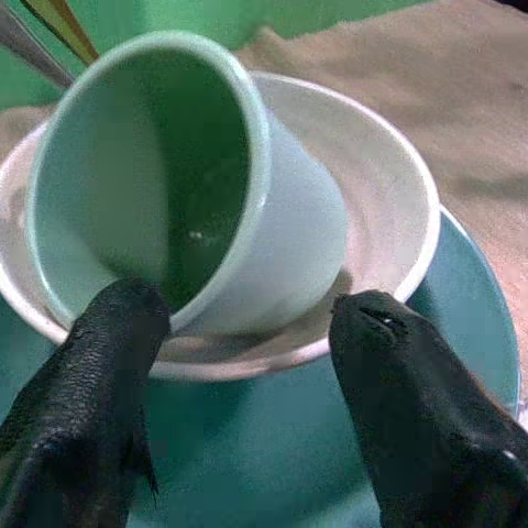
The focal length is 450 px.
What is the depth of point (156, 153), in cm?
14.5
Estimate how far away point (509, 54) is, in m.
0.333
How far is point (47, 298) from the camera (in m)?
0.122
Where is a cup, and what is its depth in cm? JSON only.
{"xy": [171, 182], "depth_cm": 15.9}
